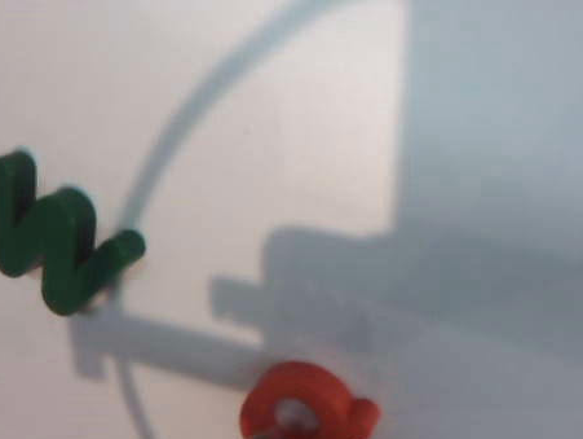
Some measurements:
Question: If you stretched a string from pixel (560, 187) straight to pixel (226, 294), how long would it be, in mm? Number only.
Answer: 59

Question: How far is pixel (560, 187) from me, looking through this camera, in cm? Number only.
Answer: 8.0

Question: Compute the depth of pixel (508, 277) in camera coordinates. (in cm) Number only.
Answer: 8.6

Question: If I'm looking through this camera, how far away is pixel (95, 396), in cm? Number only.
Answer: 12.9

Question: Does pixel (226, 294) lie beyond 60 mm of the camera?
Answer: Yes.

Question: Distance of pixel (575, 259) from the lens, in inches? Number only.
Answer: 3.2

